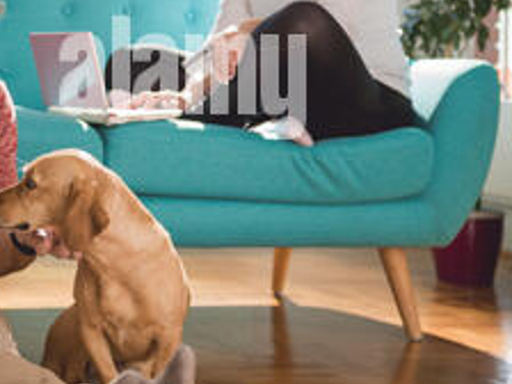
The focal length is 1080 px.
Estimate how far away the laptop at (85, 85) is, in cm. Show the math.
Edge pixels: (42, 99), (178, 95)
Physical span ≈ 28.7 cm
Apparent span = √((178 − 42)² + (99 − 95)²) = 136 px
Depth = focal length × physical span ÷ apparent span = 1080 × 28.7 ÷ 136 = 227.9 cm
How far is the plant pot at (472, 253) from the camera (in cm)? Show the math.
Edge pixels: (478, 209), (478, 288)
Physical span ≈ 22.7 cm
Apparent span = 288 − 209 = 79 px
Depth = focal length × physical span ÷ apparent span = 1080 × 22.7 ÷ 79 = 310.3 cm
